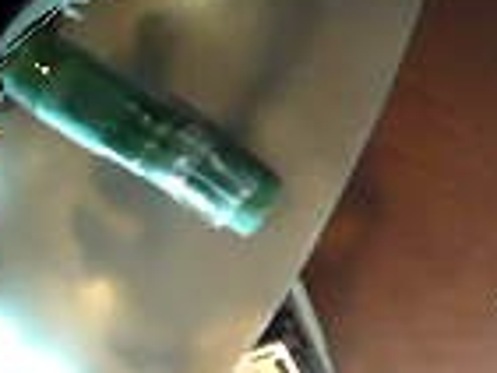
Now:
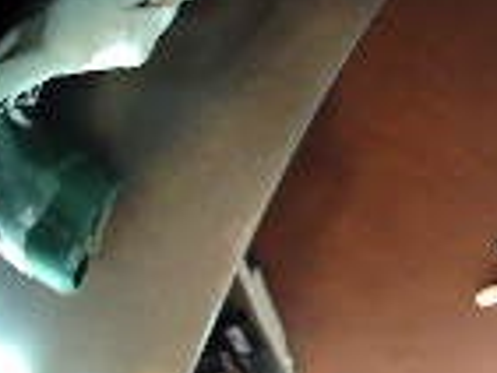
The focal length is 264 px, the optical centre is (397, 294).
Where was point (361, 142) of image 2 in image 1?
[387, 162]
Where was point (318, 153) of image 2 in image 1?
[350, 174]
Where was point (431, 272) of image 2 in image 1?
[460, 279]
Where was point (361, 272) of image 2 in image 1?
[394, 281]
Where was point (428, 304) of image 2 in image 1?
[459, 310]
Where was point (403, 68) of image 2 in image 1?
[419, 92]
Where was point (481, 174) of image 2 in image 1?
out of view
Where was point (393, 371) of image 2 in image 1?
out of view
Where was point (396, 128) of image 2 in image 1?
[418, 147]
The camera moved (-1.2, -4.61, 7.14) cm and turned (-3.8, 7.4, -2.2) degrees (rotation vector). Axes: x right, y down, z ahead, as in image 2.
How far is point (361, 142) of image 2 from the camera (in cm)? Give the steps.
Same point in image 1: (387, 162)
Lens distortion: too large to triangulate
Depth ≈ 74.6 cm
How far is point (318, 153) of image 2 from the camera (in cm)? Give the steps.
Same point in image 1: (350, 174)
Lens distortion: too large to triangulate
Depth ≈ 71.5 cm
